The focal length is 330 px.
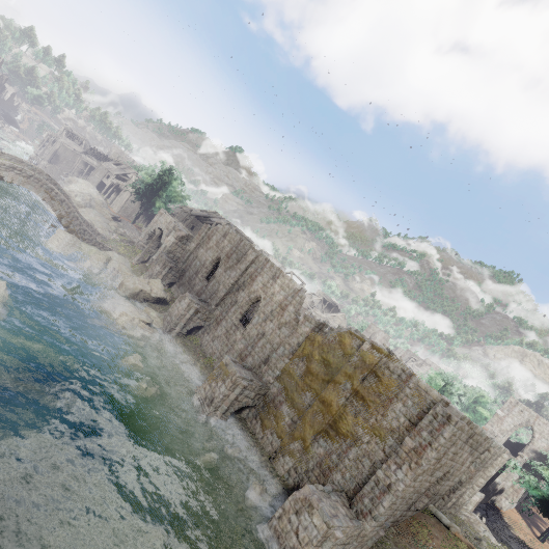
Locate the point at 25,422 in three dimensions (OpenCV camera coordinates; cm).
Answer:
(-1051, 626, 1323)

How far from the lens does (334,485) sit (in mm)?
17018

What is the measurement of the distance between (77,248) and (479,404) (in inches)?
2276

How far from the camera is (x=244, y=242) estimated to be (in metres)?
32.5

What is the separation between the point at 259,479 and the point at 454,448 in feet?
34.6

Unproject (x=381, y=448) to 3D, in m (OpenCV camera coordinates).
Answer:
(5.43, 8.98, 17.36)

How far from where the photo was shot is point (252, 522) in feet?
51.1

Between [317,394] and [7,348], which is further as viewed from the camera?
[317,394]

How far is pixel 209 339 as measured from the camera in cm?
2892

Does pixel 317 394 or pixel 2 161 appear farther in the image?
pixel 2 161

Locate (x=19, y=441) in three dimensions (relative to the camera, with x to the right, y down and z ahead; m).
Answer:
(-10.06, 6.59, 12.34)

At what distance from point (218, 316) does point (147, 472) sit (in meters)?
15.8

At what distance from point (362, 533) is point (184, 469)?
9023 mm

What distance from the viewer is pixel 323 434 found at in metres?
19.3

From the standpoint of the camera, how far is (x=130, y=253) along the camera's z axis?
4080 cm

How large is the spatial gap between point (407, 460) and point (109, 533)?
43.1ft

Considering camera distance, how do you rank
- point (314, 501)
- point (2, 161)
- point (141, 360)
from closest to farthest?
1. point (314, 501)
2. point (141, 360)
3. point (2, 161)

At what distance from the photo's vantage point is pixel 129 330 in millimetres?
25314

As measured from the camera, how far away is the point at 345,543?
15327mm

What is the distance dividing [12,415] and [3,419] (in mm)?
442

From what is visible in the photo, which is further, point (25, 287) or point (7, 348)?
point (25, 287)

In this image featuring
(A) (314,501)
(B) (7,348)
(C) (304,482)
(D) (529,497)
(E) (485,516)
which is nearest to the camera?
(A) (314,501)

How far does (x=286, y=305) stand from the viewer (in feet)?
83.7
